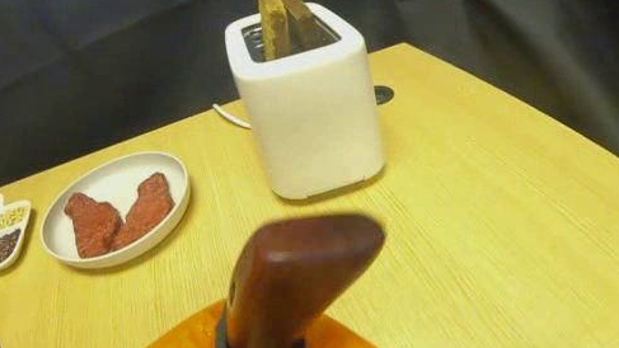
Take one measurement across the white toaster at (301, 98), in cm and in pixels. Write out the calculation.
Actual size ≈ 11.3 cm
Endpoints: (247, 116), (369, 78)
Apparent size = √((369 - 247)² + (116 - 78)²) = 128 px
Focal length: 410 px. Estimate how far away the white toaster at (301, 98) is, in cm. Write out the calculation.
Distance = focal length × actual size / apparent size = 410 × 11.3 / 128 = 36.2 cm
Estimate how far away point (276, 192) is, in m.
0.41
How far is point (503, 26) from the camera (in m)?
0.67
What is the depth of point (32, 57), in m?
0.66
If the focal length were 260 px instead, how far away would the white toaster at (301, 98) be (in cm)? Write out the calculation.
Distance = focal length × actual size / apparent size = 260 × 11.3 / 128 = 23.0 cm
